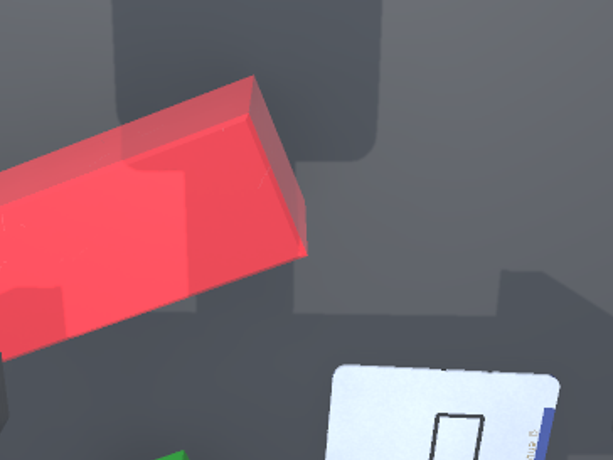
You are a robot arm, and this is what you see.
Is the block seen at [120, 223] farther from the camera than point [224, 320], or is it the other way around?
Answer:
Looks like point [224, 320].
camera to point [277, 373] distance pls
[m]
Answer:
That's 0.221 m.
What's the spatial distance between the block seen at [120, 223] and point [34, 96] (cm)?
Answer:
approx 4.0 cm
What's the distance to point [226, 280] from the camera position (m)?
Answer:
0.178 m, roughly.
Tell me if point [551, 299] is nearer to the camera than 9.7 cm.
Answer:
No.
